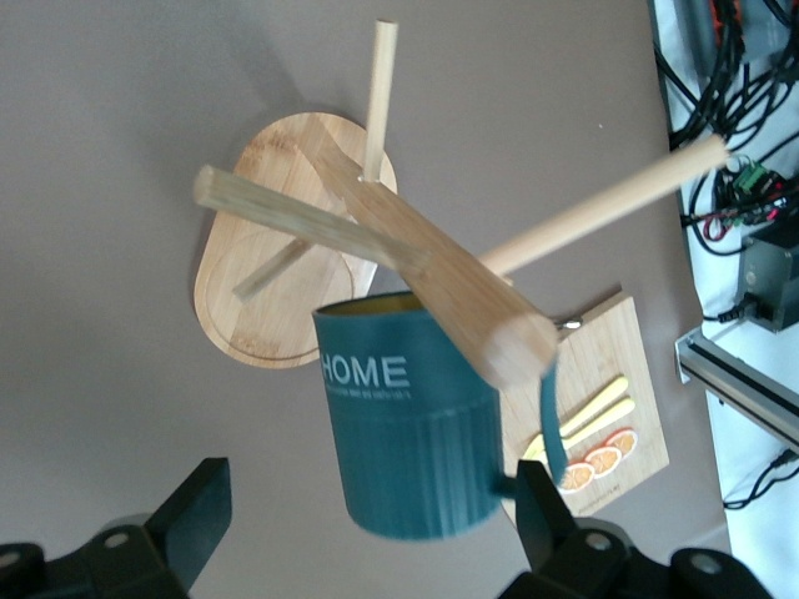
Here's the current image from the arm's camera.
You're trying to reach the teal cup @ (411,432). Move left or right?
right
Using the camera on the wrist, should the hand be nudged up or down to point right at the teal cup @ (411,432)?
up
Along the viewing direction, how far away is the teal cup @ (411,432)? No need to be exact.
around 185 millimeters
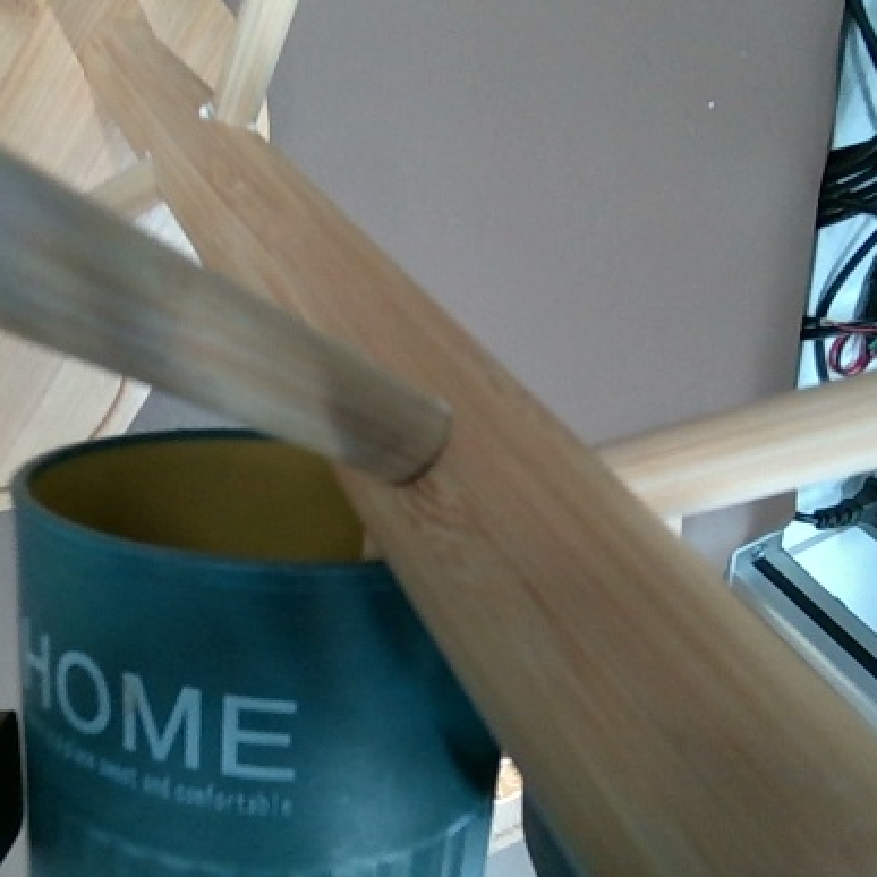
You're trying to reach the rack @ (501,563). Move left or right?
right
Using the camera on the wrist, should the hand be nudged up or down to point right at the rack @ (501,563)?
up
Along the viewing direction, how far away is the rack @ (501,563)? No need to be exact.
around 75 millimeters
